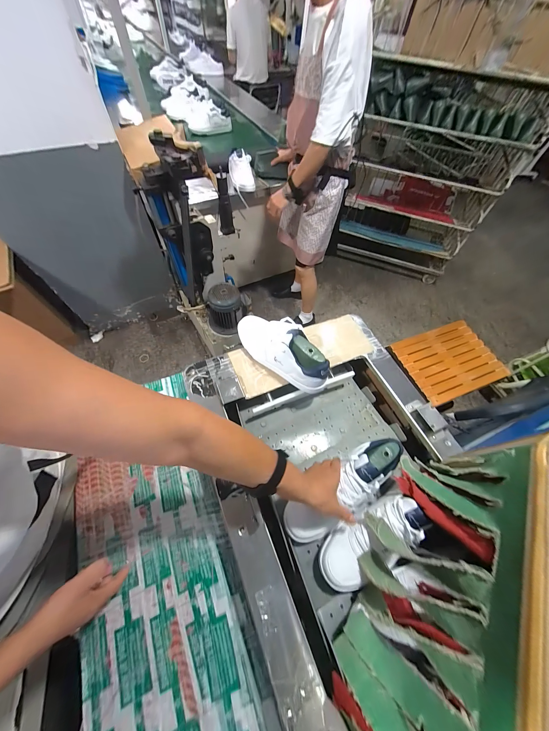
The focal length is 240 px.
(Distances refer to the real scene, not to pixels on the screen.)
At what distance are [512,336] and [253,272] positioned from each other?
1973mm

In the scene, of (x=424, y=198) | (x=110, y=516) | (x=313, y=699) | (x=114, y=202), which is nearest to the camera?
(x=313, y=699)

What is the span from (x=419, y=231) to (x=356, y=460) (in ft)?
7.541

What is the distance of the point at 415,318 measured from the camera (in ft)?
5.986

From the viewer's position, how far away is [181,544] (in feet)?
1.789

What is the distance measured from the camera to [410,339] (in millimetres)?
943

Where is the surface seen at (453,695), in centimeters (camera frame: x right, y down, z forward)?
(21.9, 40.5, 29.6)

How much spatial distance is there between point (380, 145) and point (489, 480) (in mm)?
2117

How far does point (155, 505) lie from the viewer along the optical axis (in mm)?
577

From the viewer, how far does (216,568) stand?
1.730ft

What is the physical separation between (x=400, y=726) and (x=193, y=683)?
0.358m

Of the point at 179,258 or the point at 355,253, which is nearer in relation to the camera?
the point at 179,258

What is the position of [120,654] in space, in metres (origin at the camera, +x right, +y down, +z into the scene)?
(-0.291, 0.547, 0.457)

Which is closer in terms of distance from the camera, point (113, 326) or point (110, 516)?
point (110, 516)

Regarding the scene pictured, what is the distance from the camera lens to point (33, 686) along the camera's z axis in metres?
0.778

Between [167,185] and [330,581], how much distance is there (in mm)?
1237

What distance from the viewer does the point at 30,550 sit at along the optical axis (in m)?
0.405

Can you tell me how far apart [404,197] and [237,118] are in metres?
1.338

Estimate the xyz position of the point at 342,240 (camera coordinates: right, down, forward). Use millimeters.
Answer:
(502, -919, 1777)

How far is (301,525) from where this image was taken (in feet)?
1.638

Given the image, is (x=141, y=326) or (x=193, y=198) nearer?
(x=193, y=198)

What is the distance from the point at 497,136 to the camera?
1.231m

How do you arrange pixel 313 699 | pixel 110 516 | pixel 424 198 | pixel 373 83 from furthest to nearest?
1. pixel 424 198
2. pixel 373 83
3. pixel 110 516
4. pixel 313 699
